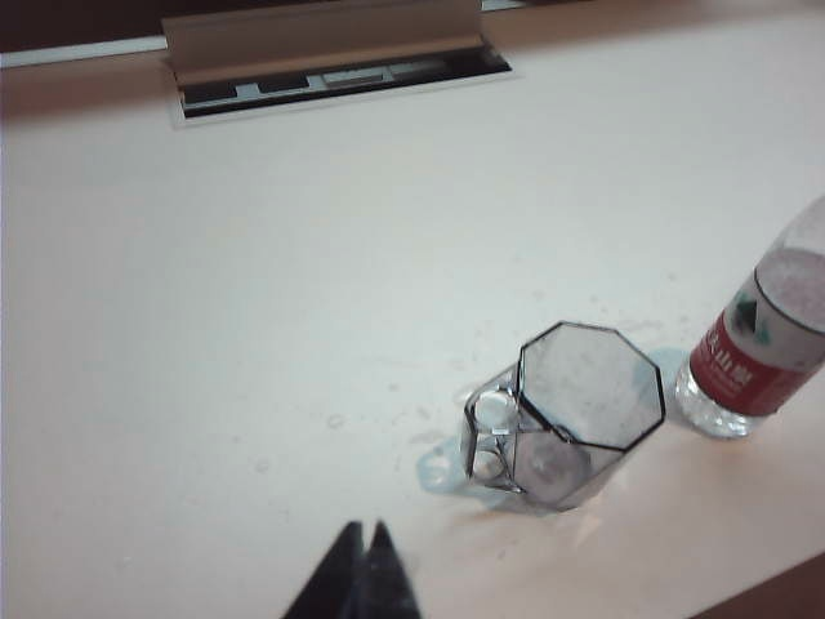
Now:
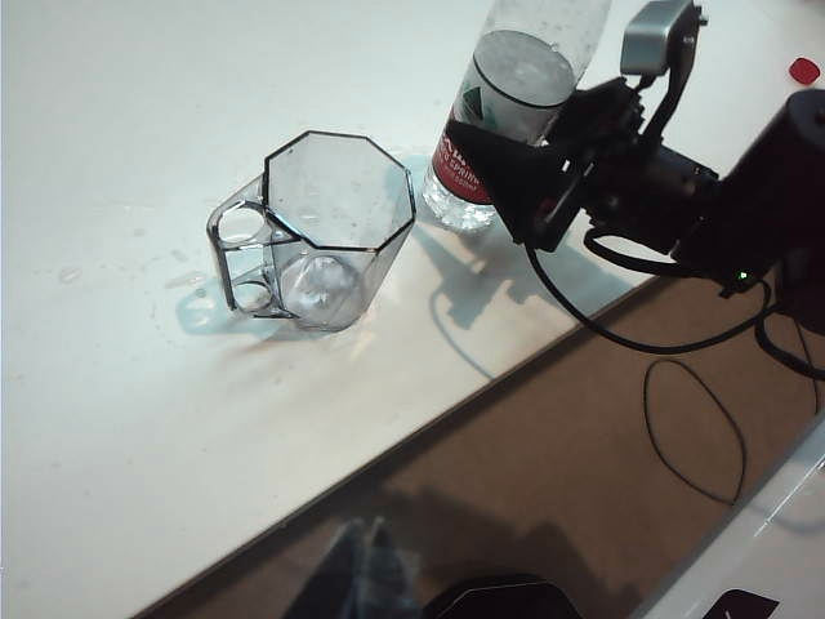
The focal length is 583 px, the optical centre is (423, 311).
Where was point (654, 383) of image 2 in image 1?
out of view
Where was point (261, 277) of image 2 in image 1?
[495, 447]
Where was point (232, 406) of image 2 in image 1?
[456, 575]
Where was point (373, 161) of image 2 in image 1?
[621, 354]
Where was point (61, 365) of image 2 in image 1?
[319, 504]
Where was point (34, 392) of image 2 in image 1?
[295, 526]
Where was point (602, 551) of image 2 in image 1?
out of view
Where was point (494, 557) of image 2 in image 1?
out of view
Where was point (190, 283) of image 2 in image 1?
[430, 440]
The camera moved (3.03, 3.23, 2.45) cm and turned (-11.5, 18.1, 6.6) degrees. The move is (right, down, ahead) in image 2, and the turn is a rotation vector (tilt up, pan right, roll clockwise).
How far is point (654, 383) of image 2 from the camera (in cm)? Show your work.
Same point in image 1: out of view, so can't triangulate
Depth by eye ≈ 126.1 cm
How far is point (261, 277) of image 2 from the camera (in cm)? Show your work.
Same point in image 1: (495, 447)
Lens distortion: small
With the camera's turn undone = (495, 447) rotated by (11.5, -18.1, -6.6) degrees = (318, 329)
Parallax in x = 318 − 261 = 57 px
Pixels from centre = 318 − 423 = -105 px
Depth = (focal length × move right − pixels from centre × move ahead) / parallax = (583 × 3.03 − (-105) × 2.45) / 57 = (1766.49 − (-257.25)) / 57 = 2023.74 / 57 = 35.5 cm
